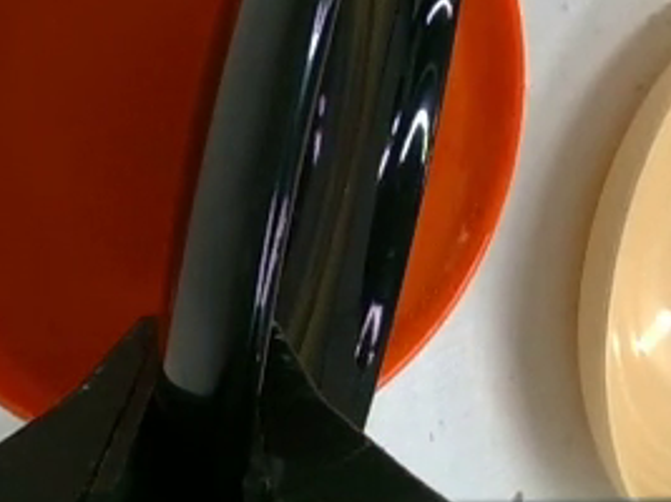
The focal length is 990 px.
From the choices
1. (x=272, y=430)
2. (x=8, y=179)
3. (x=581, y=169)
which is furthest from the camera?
(x=581, y=169)

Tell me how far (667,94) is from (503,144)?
0.06 meters

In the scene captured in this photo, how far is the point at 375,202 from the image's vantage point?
194mm

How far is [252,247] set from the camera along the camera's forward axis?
0.10m

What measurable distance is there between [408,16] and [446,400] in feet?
0.40

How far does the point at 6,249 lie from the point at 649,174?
0.604ft

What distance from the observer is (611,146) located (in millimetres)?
287

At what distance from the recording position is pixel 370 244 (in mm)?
198

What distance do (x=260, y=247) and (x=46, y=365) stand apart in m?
0.11

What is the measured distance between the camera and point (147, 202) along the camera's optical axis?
0.20 meters

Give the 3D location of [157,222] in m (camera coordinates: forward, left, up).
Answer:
(0.207, 0.038, 0.006)

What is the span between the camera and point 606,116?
283 millimetres

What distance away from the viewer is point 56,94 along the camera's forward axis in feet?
0.62

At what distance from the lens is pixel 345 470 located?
0.09 m

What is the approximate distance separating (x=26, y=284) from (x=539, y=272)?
147 mm

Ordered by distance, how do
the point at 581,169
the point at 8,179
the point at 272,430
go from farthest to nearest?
1. the point at 581,169
2. the point at 8,179
3. the point at 272,430

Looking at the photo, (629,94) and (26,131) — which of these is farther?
(629,94)

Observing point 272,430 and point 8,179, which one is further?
point 8,179

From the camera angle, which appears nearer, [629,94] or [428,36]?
[428,36]

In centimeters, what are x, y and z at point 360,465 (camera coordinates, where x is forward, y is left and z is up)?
(8.9, -0.2, -1.9)

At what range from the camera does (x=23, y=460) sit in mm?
88

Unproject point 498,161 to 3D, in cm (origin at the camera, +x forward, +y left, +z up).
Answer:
(23.7, -3.8, 2.1)

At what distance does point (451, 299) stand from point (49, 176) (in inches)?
3.90
